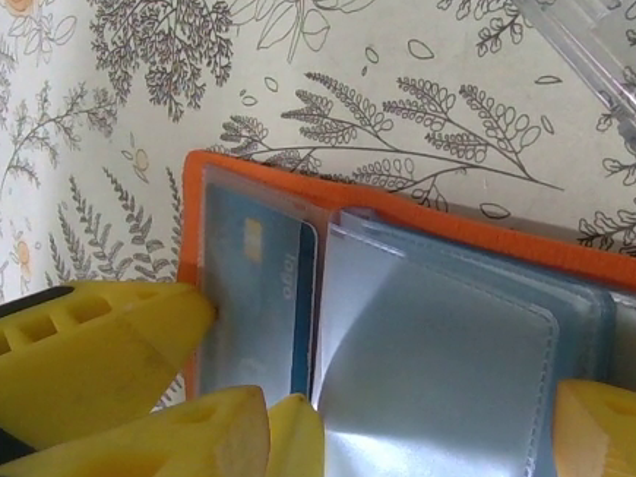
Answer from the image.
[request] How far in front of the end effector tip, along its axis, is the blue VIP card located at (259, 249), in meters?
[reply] About 0.063 meters.
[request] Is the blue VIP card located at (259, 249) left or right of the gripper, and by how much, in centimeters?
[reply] Left: 4.0 centimeters.
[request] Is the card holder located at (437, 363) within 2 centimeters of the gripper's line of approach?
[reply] Yes.
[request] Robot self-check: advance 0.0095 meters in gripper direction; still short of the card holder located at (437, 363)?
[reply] Yes.
